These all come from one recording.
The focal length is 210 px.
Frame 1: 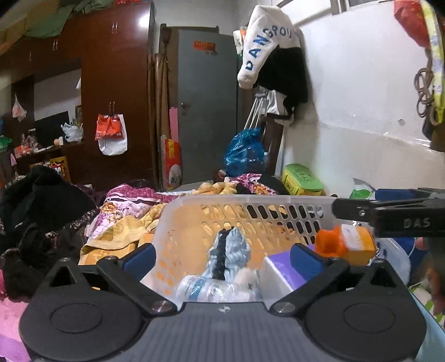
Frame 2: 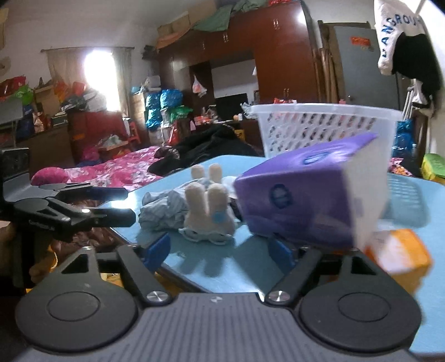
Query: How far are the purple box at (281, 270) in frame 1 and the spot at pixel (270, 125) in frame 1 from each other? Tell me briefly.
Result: Approximately 1.51m.
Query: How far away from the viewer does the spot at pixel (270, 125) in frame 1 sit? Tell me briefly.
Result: Looks like 1.54m.
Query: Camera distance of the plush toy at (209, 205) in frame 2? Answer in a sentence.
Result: The camera is 0.18m from the plush toy at (209, 205) in frame 2.
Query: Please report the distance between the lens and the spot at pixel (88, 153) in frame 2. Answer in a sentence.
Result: I'd say 2.39m.
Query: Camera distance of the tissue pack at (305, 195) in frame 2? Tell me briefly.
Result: Looks like 0.12m.
